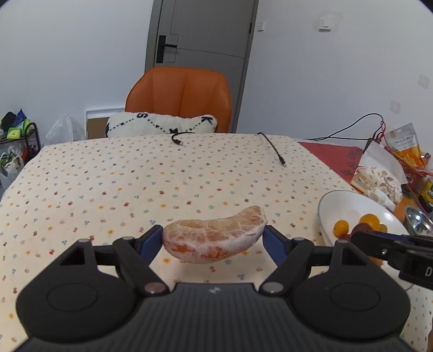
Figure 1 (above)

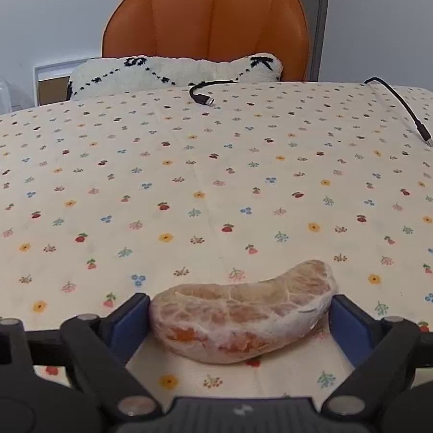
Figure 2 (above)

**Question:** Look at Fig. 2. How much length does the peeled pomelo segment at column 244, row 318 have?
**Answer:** 74 millimeters.

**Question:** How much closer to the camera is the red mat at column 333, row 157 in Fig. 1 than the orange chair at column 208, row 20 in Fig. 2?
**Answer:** 210 millimeters.

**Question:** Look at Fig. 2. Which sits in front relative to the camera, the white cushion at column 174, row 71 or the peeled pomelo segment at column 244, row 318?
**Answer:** The peeled pomelo segment.

